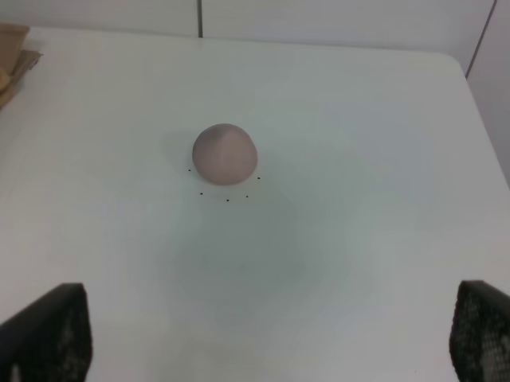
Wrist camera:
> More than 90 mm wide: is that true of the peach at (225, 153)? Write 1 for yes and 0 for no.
0
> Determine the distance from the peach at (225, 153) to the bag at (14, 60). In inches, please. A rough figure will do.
Best guess: 12 in.
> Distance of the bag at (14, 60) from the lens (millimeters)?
Roughly 597 mm.
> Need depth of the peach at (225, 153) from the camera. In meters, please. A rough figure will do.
Depth: 0.48 m.
